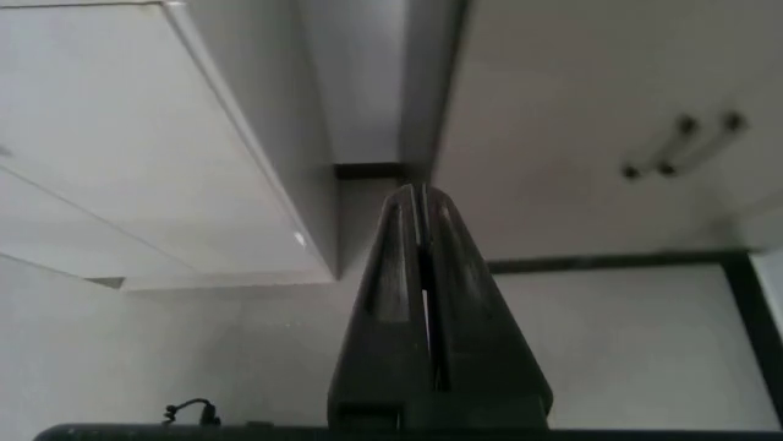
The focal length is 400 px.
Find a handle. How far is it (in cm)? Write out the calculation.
Pixel: (675, 165)
Endpoints: (664, 175), (744, 116)
Apparent span = √((744 - 664)² + (175 - 116)²) = 99 px
Real span ≈ 12.5 cm
Distance from the camera = focal length · real span / apparent span = 400 · 12.5 / 99 = 50.5 cm
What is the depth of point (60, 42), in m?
0.28
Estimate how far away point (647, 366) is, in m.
1.01
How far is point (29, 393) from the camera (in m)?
0.94
